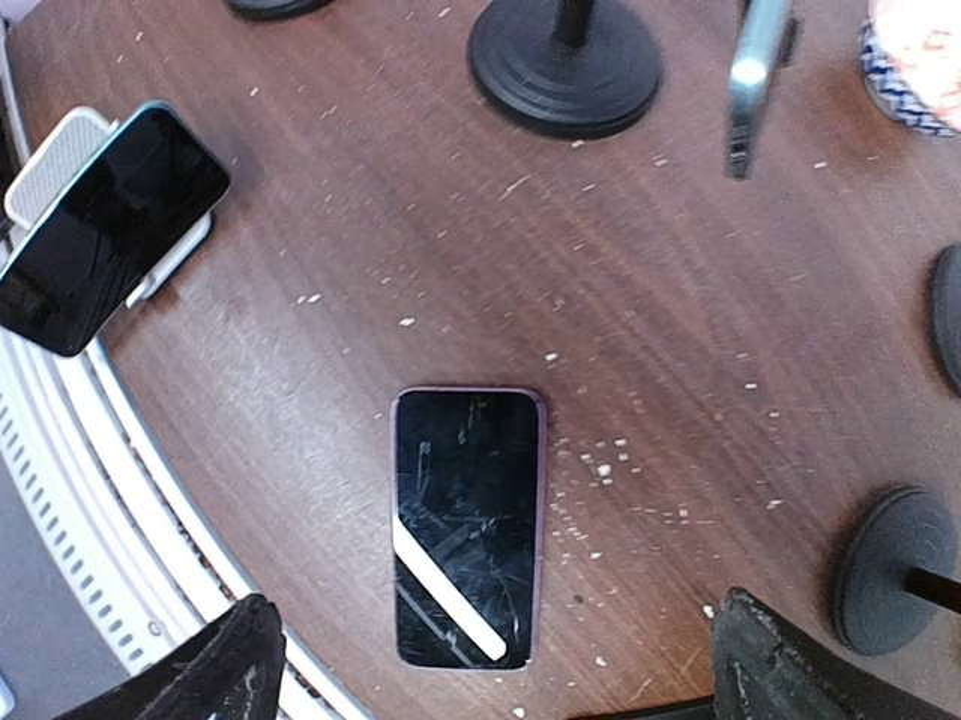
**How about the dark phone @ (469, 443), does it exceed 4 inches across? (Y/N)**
N

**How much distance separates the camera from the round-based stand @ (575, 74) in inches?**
Approximately 9.6 inches

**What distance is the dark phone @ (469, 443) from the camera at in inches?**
Approximately 9.3 inches

